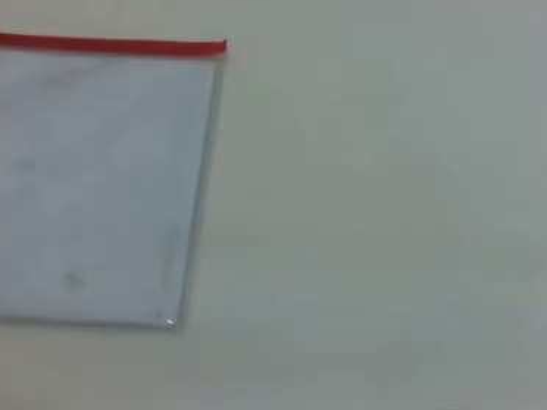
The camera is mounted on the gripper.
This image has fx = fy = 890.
- Range to point [516, 40]? Report lengths in mm.
- 667 mm.
- Would you say point [410, 225] sits under 1000 mm away from the camera?
- Yes.
- Estimate the distance that separates point [338, 278] and the bag at [24, 188]. Report lengths in mm.
- 217 mm.
- camera to point [258, 221] distance pls
Report lengths in mm.
- 584 mm.
- Camera distance of the bag at [24, 188]? Report lengths in mm.
- 602 mm.
- Distance from camera: which is greater, point [338, 278] or point [122, 84]?
- Point [122, 84].
- How much distance lies between point [68, 21] and point [410, 225], point to point? Report lengths in mm.
- 307 mm.
- For this image, is point [458, 53] less than 350 mm away from the camera?
- No.
